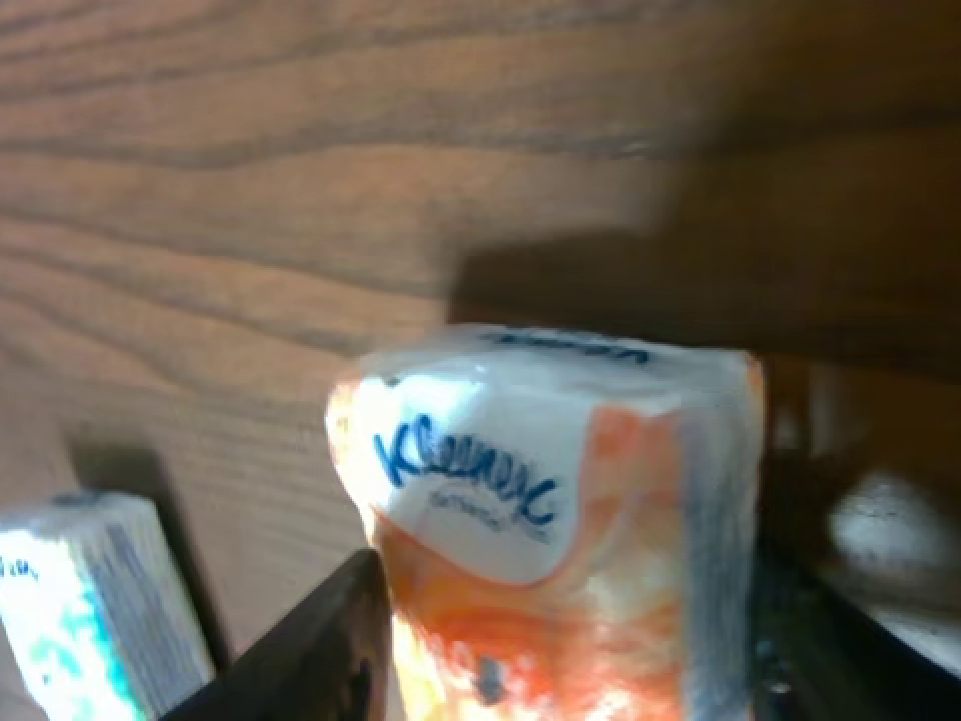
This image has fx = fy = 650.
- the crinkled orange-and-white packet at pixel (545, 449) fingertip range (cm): 4
